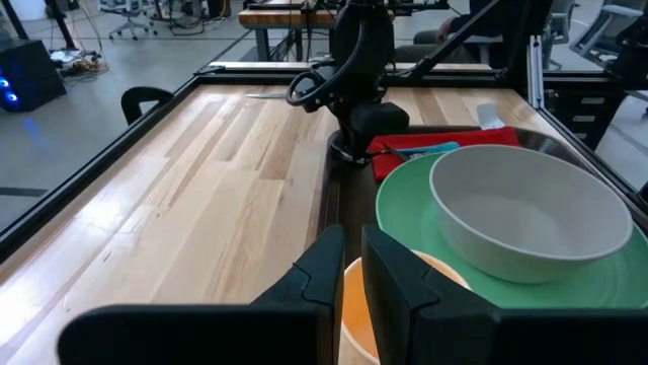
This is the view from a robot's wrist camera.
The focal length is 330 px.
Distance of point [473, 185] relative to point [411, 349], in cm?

36.2 cm

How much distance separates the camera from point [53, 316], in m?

0.300 m

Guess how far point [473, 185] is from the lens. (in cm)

39.1 cm

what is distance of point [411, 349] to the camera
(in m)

0.067 m

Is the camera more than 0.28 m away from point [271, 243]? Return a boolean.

true

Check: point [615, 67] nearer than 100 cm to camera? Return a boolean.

true

